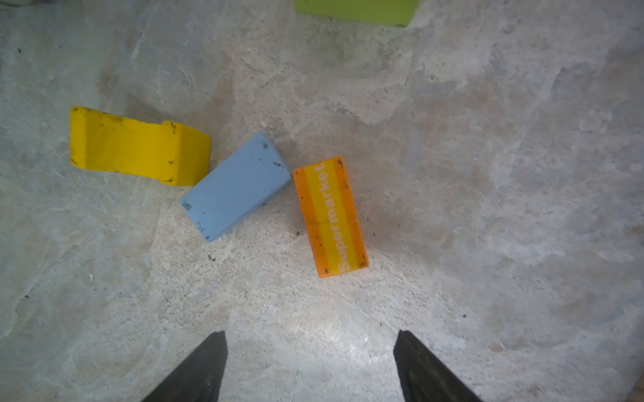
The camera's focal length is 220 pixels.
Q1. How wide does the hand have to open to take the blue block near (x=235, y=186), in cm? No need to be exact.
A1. 3 cm

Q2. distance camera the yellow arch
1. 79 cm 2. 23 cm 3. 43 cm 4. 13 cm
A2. 4

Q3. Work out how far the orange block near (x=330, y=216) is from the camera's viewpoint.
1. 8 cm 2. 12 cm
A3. 2

